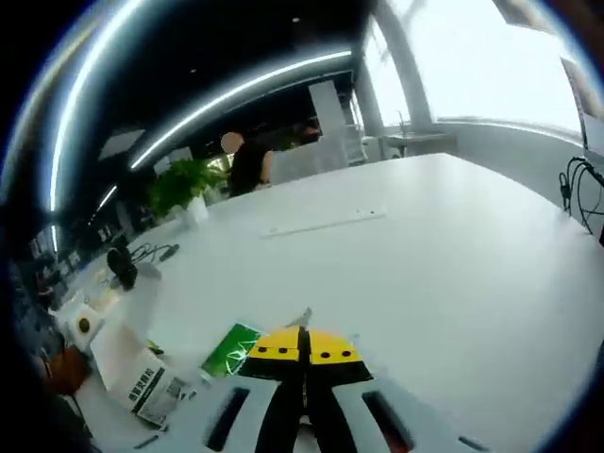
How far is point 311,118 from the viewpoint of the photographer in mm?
4135

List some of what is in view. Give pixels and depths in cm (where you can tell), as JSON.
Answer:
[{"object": "potted plant", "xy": [184, 184], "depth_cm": 67.8}, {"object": "green ganmaoling bag", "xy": [229, 349], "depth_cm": 16.4}, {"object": "ceiling light strip", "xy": [236, 91]}]

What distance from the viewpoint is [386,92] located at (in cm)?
248.9

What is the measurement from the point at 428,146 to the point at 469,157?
0.338 m

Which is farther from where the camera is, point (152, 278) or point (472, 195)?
point (472, 195)

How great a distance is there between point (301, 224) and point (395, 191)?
0.261 metres

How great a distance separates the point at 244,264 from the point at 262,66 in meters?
3.681

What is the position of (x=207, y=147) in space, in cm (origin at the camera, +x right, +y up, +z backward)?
(-260.5, 211.3, -416.6)

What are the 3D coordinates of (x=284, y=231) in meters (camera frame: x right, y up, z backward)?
(-0.061, 0.002, -0.449)

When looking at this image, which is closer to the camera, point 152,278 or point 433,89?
point 152,278

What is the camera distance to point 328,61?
2.852 meters

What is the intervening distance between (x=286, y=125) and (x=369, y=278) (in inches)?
185.13

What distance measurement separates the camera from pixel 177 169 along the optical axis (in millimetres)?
652

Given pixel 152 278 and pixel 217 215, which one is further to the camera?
pixel 217 215

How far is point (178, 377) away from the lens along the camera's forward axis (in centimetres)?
15.3

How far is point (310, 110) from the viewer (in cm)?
406.4

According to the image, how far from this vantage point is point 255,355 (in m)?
0.074

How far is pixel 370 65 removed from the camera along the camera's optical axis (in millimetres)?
2582
